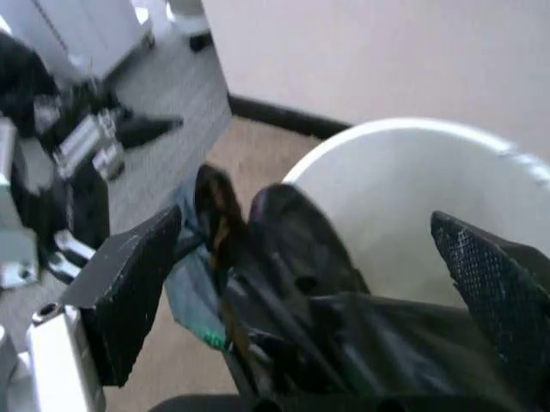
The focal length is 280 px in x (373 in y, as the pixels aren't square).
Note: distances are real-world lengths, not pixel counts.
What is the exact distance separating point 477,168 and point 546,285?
23.3 centimetres

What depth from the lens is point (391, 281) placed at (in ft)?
1.281

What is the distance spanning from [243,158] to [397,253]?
1.520 ft

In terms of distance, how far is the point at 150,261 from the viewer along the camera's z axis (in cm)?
9.2

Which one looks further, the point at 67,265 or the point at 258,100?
the point at 258,100

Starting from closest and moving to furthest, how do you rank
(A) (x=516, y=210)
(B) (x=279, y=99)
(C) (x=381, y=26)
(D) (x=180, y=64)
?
(A) (x=516, y=210) < (C) (x=381, y=26) < (B) (x=279, y=99) < (D) (x=180, y=64)

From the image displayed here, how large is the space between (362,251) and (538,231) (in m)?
0.175

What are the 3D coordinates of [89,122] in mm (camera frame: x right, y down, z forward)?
(-152, -54, 234)

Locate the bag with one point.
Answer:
(292, 249)

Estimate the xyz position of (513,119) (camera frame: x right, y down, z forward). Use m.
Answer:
(0.371, -0.100, 0.421)

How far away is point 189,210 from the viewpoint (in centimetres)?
21.9

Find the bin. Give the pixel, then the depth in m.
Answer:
[413, 190], 0.313 m

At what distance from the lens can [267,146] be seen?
2.415ft

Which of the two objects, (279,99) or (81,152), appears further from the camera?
(279,99)

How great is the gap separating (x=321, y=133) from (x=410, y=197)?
0.381m

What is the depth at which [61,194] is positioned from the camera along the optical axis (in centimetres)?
20.7

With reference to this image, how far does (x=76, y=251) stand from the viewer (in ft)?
0.654

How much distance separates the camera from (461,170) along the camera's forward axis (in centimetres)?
27.3

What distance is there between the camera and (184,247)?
0.221 meters
